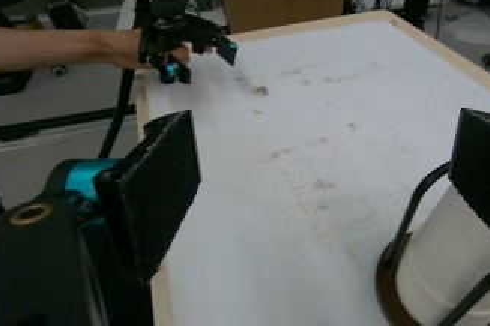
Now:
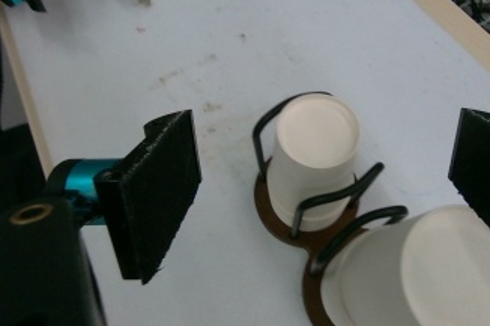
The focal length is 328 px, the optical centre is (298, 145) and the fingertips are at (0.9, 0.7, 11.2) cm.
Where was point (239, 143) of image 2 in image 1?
[354, 224]
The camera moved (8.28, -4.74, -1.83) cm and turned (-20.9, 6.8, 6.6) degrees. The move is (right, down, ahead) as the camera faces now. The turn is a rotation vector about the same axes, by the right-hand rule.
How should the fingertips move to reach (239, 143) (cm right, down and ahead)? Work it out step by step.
Same point in image 1: (354, 224)
Lens distortion: small
Without the rotation = (354, 224) rotated by (20.9, -6.8, -6.6) degrees = (315, 98)
Parallax in x = 315 − 239 = 76 px
Pixels from centre = 315 − 298 = 17 px
Depth = (focal length × move right − pixels from centre × move ahead) / parallax = (328 × 8.28 − 17 × (-1.83)) / 76 = (2715.84 − (-31.11)) / 76 = 2746.95 / 76 = 36.1 cm
Right of the camera = (x − centre x) × depth / focal length = (239 − 298) × 36.1 / 328 = -6.5 cm
Down from the camera = (y − centre y) × depth / focal length = (143 − 145) × 36.1 / 328 = -0.2 cm
Offset = (right, down, depth) − fingertips = (-6.5, -0.2, 36.1) − (0.9, 0.7, 11.2) = (-7.4, -0.9, 24.9) cm
Between the fingers? no
